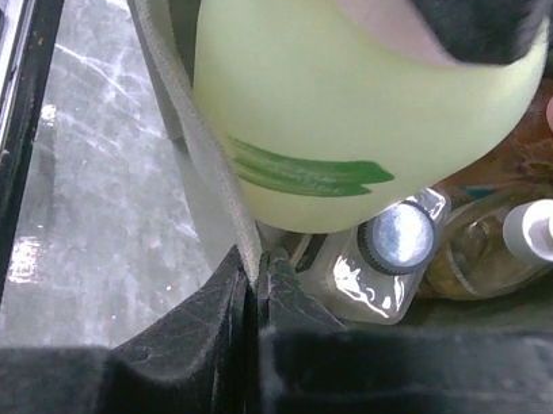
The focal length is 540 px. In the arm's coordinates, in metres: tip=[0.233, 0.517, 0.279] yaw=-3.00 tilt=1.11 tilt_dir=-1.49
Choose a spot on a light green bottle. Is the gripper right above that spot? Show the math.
Light green bottle: at (335, 126)
Spot straight below the gripper: (233, 288)
Offset right in the picture ≈ 0.009 m
Offset up in the picture ≈ 0.022 m
Picture right, in the arm's axes = (cos(yaw), sin(yaw)) = (cos(-3.00), sin(-3.00)) = (-0.990, -0.141)
Picture up, in the arm's axes = (-sin(yaw), cos(yaw)) = (0.141, -0.990)
Move = offset right × picture right + offset up × picture up = 0.009 × (-0.990, -0.141) + 0.022 × (0.141, -0.990) = (-0.006, -0.023) m
New position = tip + move = (0.233, 0.517) + (-0.006, -0.023) = (0.227, 0.494) m
Distance to move = √((-0.006)² + (-0.023)²) = 0.024 m
Lined up (within 0.02 m)? 0.024 ≥ 0.02, so no
